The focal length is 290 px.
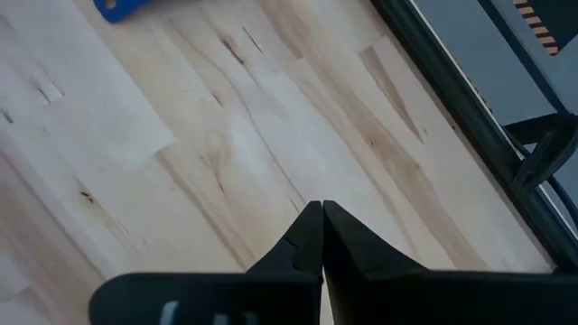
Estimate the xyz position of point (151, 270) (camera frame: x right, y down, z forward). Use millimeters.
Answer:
(-101, 77, 210)

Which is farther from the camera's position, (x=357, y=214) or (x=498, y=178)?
(x=498, y=178)

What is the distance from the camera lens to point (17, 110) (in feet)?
0.68

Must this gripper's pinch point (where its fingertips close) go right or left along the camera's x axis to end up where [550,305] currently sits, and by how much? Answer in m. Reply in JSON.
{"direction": "right", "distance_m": 0.020}

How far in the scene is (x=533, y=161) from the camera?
0.28 metres

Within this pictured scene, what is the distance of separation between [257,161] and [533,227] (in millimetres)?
285

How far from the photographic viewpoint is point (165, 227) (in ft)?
0.71

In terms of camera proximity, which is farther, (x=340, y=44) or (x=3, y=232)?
(x=340, y=44)

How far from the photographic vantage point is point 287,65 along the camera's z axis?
261 millimetres

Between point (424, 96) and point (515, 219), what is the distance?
15.5 centimetres

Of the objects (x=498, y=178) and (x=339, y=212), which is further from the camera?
(x=498, y=178)

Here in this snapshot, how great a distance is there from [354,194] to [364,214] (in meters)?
0.02

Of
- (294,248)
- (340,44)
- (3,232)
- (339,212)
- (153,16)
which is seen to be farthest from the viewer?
(340,44)

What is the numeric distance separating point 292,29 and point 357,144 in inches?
4.78

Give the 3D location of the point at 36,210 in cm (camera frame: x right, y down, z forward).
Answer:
(-17.6, 3.3, 20.0)

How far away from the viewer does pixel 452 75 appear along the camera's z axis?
0.29 metres

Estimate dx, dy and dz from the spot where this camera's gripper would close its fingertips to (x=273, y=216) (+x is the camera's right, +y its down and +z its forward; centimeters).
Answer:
(-2.5, 2.4, 12.8)

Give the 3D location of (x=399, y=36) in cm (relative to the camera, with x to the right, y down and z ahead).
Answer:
(10.8, -12.7, 29.0)

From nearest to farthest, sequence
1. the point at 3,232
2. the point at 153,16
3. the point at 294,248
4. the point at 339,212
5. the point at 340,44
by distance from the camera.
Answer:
the point at 294,248 < the point at 339,212 < the point at 3,232 < the point at 153,16 < the point at 340,44

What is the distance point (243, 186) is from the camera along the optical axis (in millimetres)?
236

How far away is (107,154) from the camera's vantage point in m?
0.22

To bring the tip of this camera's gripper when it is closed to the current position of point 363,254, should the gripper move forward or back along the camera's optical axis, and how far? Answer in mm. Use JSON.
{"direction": "back", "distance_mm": 43}

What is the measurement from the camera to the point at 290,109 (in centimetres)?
25.5

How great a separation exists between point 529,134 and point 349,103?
7.40 inches

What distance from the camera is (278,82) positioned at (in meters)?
0.26

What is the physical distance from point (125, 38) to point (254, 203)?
0.548ft

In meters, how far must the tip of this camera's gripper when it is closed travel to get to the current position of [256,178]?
0.14
